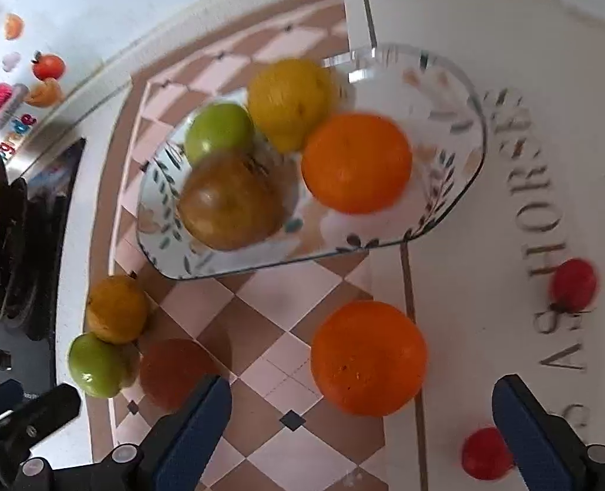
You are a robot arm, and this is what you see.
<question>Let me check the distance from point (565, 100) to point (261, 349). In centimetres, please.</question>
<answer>Approximately 28.3 cm.</answer>
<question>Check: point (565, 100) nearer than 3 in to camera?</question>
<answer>No.</answer>
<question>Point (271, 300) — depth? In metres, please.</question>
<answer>Approximately 0.247 m.</answer>
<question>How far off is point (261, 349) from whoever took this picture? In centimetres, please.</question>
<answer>Approximately 24.0 cm.</answer>
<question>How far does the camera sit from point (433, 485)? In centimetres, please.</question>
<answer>Approximately 16.8 cm.</answer>
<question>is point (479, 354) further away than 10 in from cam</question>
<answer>No.</answer>
